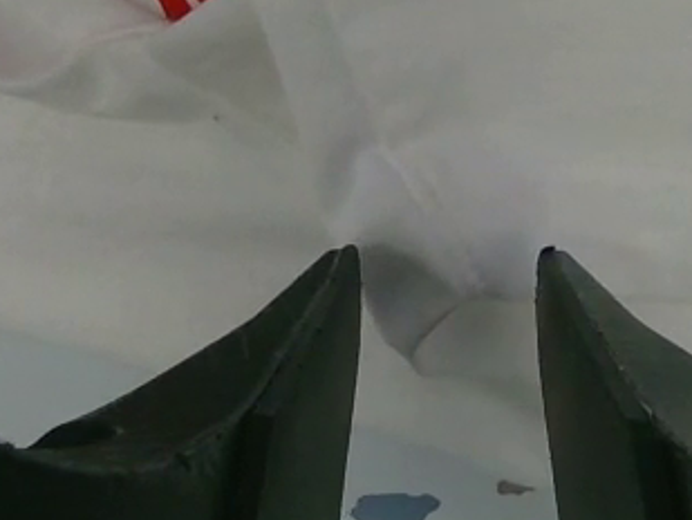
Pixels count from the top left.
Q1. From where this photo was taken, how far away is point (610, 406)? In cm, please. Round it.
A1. It's 8 cm away.

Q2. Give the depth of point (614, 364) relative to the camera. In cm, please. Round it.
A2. Around 9 cm.

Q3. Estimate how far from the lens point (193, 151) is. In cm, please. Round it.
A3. 18 cm from the camera.

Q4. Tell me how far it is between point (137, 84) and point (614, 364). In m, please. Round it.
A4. It comes to 0.11 m.

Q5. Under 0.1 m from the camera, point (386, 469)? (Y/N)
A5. N

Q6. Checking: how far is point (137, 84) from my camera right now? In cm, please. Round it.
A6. The depth is 17 cm.

